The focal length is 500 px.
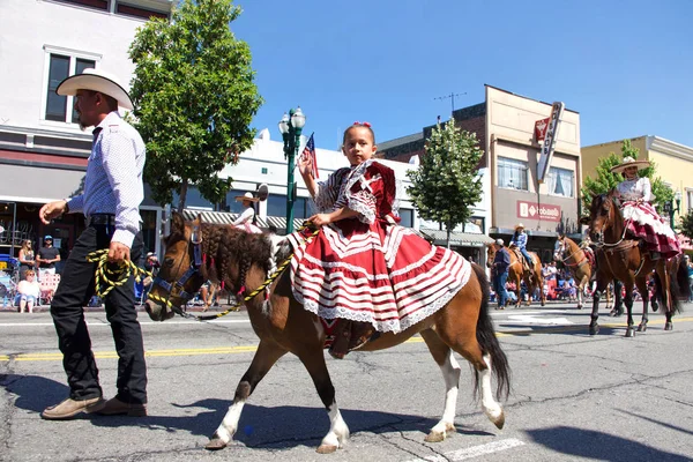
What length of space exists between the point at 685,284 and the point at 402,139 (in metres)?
27.7

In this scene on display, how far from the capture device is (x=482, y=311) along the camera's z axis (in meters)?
4.05

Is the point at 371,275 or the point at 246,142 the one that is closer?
the point at 371,275

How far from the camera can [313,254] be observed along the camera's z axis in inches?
131

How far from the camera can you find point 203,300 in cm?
1371

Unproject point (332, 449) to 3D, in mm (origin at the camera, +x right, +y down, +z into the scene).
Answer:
(-92, 1401, 3230)

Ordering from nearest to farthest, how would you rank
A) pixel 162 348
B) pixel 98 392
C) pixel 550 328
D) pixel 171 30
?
1. pixel 98 392
2. pixel 162 348
3. pixel 550 328
4. pixel 171 30

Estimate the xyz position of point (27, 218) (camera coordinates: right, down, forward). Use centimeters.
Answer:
(-1145, -43, 1809)

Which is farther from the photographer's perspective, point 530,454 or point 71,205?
point 71,205

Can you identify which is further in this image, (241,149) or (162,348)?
(241,149)

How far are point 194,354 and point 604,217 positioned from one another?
7074 mm

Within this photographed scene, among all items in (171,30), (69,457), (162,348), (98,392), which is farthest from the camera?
(171,30)

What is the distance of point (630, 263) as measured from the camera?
29.5 ft

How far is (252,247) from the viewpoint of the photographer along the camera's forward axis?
11.4 ft

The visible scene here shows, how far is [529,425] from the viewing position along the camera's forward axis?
13.1 ft

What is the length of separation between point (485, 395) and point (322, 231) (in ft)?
5.72

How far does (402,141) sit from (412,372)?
34.2 m

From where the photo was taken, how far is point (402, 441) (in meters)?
3.53

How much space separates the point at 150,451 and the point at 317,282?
4.83ft

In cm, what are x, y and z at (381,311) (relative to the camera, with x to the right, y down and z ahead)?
(23, 53, 333)

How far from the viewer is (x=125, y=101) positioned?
3.98 meters

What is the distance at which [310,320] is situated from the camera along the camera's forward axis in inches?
128

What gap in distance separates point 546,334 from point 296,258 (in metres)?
7.19
